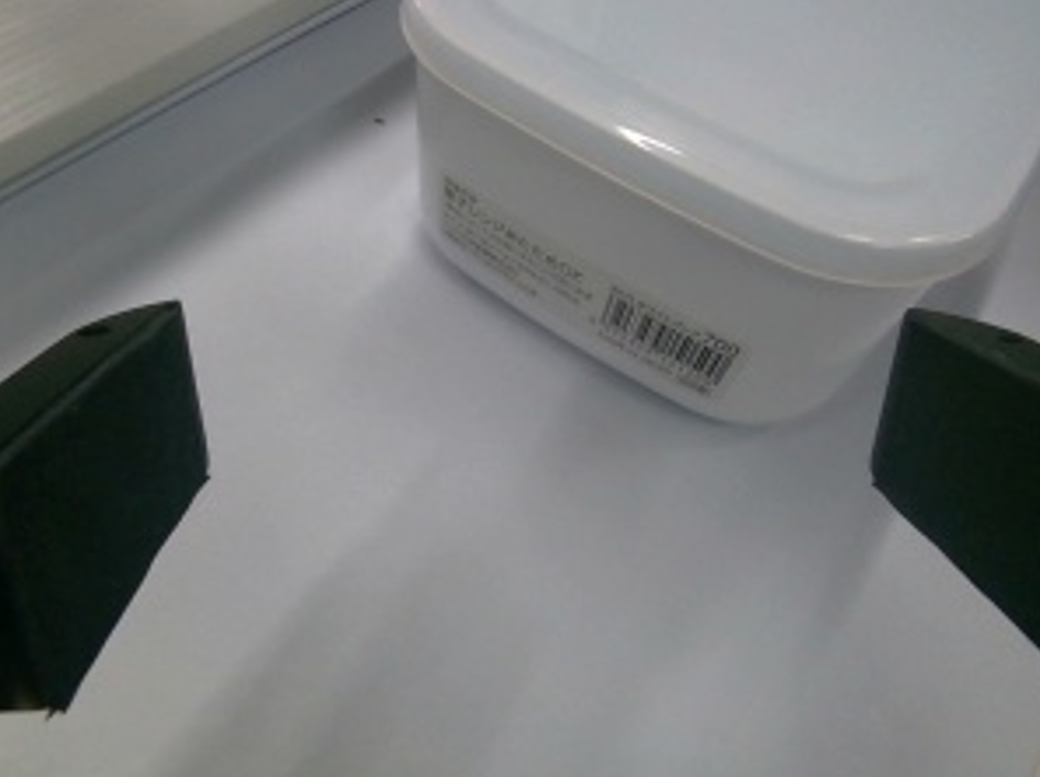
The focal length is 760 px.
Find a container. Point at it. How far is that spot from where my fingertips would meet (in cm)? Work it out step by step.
Where the fingertips would meet: pixel (554, 370), depth ≈ 11.2 cm
Container: pixel (761, 96), depth ≈ 13.1 cm
Forward = object depth - fingertip depth = 13.1 - 11.2 = 1.9 cm
Right of the fingertips ≈ 3.8 cm
Down from the fingertips ≈ -4.7 cm
Total distance = sqrt(forward^2 + right^2 + down^2) = sqrt(1.9^2 + 3.8^2 + (-4.7)^2) = 6.3 cm
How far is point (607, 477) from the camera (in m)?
0.155
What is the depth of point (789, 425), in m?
0.167
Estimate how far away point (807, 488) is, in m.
0.158
